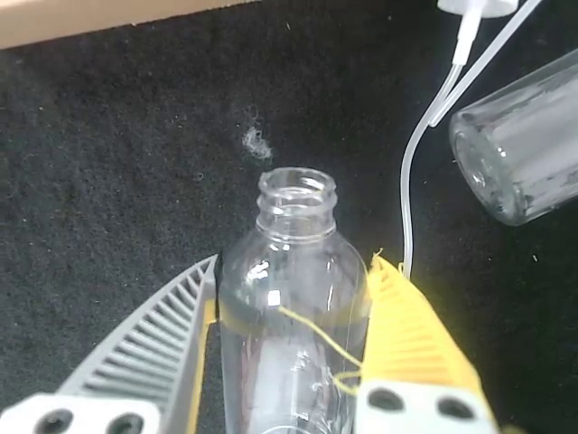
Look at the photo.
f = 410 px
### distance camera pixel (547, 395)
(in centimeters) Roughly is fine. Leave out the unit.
20

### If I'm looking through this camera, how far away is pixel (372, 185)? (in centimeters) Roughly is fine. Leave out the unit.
18

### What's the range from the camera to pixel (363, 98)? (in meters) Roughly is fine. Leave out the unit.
0.17

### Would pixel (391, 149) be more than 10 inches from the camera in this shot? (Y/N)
N

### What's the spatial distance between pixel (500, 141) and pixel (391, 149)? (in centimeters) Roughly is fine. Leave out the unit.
5

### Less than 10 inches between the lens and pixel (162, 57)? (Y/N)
Y

